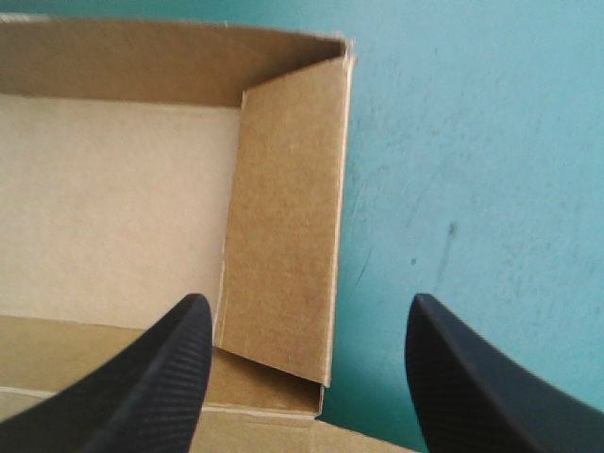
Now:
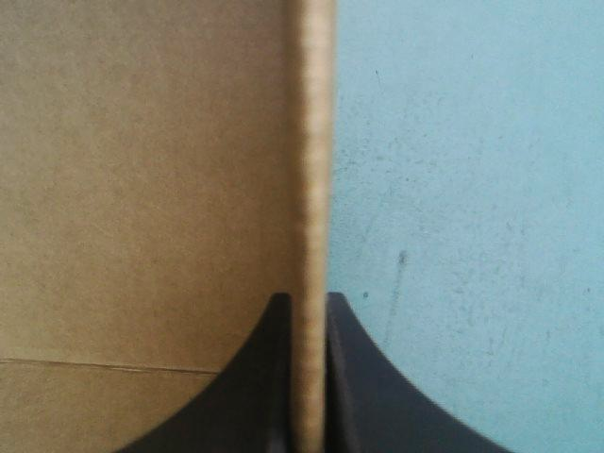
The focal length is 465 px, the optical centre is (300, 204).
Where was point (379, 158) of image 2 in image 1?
[435, 132]
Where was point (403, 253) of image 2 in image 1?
[453, 224]
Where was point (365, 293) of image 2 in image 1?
[413, 260]
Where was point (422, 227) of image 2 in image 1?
[474, 201]
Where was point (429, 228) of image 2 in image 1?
[481, 202]
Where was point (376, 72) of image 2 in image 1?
[435, 50]
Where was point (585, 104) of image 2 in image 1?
out of view
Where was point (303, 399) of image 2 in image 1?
moved
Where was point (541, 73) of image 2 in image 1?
out of view
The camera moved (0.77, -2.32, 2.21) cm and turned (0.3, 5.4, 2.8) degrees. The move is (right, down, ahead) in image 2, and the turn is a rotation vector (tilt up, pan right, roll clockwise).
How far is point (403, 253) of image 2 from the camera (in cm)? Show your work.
Same point in image 1: (453, 224)
Lens distortion: small
Without the rotation = (453, 224) rotated by (-0.3, -5.4, -2.8) degrees = (407, 220)
Parallax in y = 220 − 253 = -33 px
Pixels from centre = 220 − 204 = 16 px
Depth = (focal length × move down − pixels from centre × move ahead) / parallax = (465 × (-2.32) − 16 × 2.21) / (-33) = (-1078.8 − 35.36) / (-33) = -1114.16 / (-33) = 33.8 cm
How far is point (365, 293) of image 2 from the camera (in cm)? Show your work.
Same point in image 1: (413, 260)
Lens distortion: small
Without the rotation = (413, 260) rotated by (-0.3, -5.4, -2.8) degrees = (370, 257)
Parallax in y = 257 − 293 = -36 px
Pixels from centre = 257 − 204 = 53 px
Depth = (focal length × move down − pixels from centre × move ahead) / parallax = (465 × (-2.32) − 53 × 2.21) / (-36) = (-1078.8 − 117.13) / (-36) = -1195.93 / (-36) = 33.2 cm
